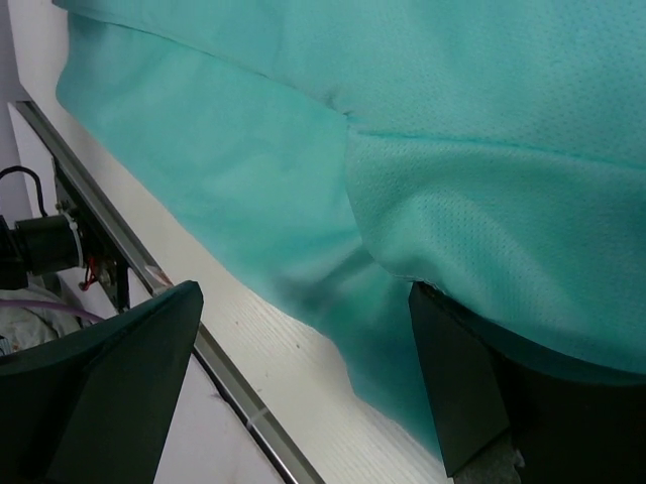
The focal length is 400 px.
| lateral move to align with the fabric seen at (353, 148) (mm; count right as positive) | 16 |
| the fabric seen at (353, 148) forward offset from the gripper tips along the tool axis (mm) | 24 |
